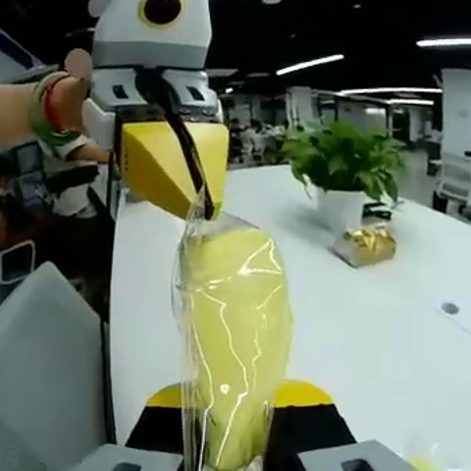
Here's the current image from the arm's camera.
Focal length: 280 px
Q: Suppose someone pokes the small gold foil packet at x=365, y=245 so it slides right in the picture; does it go away from the centre or toward the centre of the frame?
A: away from the centre
Q: Would shoving the potted plant at x=353, y=164 leftward bring it closer to the middle of the picture?
A: yes
Q: Looking at this photo's reflection in a mirror, which side of the picture is the small gold foil packet at x=365, y=245 on, left or right?
A: left
